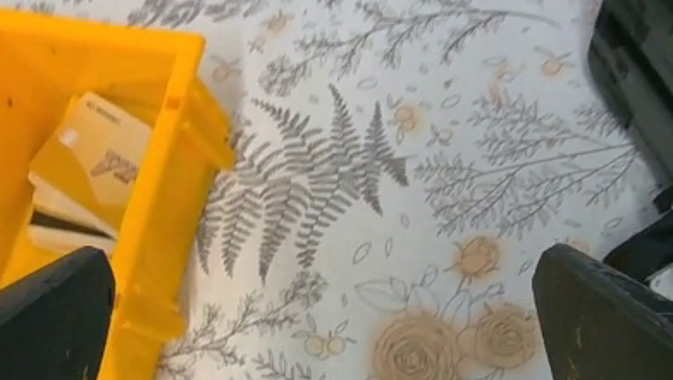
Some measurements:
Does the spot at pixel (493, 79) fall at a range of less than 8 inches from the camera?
no

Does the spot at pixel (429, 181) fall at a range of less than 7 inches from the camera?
no

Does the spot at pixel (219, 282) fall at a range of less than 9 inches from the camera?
no

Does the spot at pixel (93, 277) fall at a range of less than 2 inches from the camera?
no

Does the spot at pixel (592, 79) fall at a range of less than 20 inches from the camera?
yes

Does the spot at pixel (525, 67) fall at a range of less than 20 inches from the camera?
yes

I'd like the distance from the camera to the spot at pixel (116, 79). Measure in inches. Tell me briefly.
Measured from the camera, the spot at pixel (116, 79) is 14.2 inches away.

